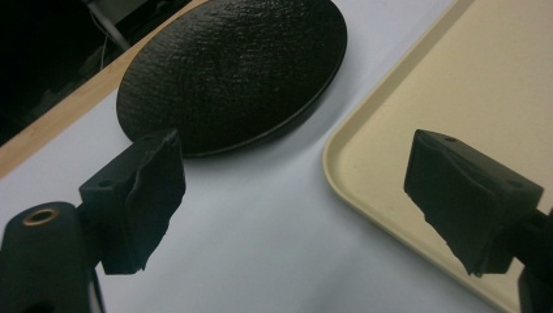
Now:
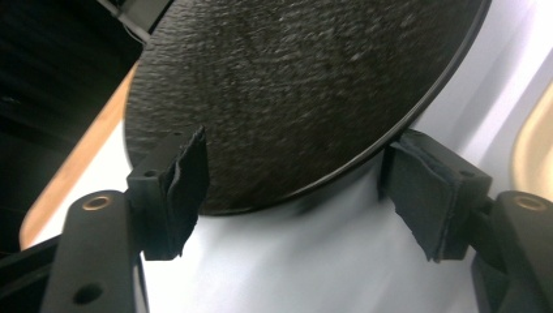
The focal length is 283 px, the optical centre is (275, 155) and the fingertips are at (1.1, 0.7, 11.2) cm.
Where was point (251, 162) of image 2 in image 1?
[206, 134]
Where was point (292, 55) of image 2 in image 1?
[243, 80]
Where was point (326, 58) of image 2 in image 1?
[261, 86]
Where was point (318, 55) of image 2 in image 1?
[258, 84]
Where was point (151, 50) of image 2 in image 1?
[145, 52]
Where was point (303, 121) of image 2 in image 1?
[241, 117]
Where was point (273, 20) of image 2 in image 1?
[236, 56]
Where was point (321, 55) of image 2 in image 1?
[259, 84]
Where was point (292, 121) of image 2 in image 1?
[235, 116]
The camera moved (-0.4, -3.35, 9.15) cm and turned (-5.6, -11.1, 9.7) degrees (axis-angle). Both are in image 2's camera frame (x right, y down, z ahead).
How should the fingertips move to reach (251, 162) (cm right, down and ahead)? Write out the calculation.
In image 1: (206, 134)
Lens distortion: small
With the camera's turn undone = (206, 134) rotated by (5.6, 11.1, -9.7) degrees = (257, 114)
Parallax in y = 114 - 162 = -48 px
Pixels from centre = 114 - 155 = -41 px
Depth = (focal length * move down - pixels from centre * move ahead) / parallax = (283 * (-3.35) - (-41) * 9.15) / (-48) = (-948.05 - (-375.15)) / (-48) = -572.9 / (-48) = 11.9 cm
Right of the camera = (x - centre x) * depth / focal length = (251 - 275) * 11.9 / 283 = -1.0 cm
Down from the camera = (y - centre y) * depth / focal length = (162 - 155) * 11.9 / 283 = 0.3 cm
Offset = (right, down, depth) - fingertips = (-1.0, 0.3, 11.9) - (1.1, 0.7, 11.2) = (-2.1, -0.4, 0.7) cm
Between the fingers? maybe
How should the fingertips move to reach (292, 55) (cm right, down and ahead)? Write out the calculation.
In image 1: (243, 80)
Lens distortion: small
With the camera's turn undone = (243, 80) rotated by (5.6, 11.1, -9.7) degrees = (283, 52)
Parallax in x = 283 - 292 = -9 px, too small to triangulate
Depth ≈ 14.3 cm
Right of the camera = (x - centre x) * depth / focal length = (292 - 275) * 14.3 / 283 = 0.9 cm
Down from the camera = (y - centre y) * depth / focal length = (55 - 155) * 14.3 / 283 = -5.1 cm
Offset = (right, down, depth) - fingertips = (0.9, -5.1, 14.3) - (1.1, 0.7, 11.2) = (-0.2, -5.8, 3.1) cm
Between the fingers? no
